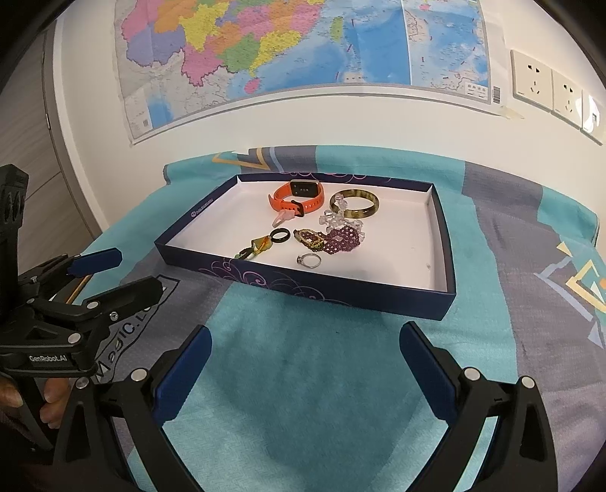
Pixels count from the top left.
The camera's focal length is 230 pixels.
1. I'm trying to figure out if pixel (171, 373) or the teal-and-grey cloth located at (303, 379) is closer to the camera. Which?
I'd say pixel (171, 373).
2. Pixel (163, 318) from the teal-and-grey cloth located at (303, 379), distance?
approx 144 mm
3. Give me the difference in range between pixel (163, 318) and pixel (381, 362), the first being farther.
49 mm.
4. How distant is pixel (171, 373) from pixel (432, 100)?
421 mm
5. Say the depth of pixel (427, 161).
307 mm.
